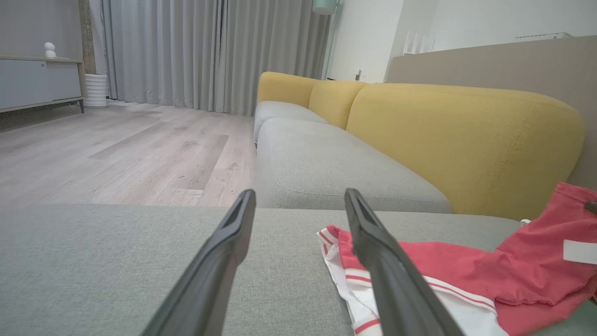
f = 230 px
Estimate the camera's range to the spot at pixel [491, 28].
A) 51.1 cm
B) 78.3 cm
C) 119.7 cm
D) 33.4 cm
C

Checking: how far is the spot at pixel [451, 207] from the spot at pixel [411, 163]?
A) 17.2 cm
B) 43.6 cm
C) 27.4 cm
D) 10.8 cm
C

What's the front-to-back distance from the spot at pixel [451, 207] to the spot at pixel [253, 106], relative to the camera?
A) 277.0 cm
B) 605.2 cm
A

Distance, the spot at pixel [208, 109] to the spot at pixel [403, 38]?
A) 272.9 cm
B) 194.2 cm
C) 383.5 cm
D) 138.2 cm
A

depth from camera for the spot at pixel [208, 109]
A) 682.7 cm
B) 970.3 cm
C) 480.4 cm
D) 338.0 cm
D

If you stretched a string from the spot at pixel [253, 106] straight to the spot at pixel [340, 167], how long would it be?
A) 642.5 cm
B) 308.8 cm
B

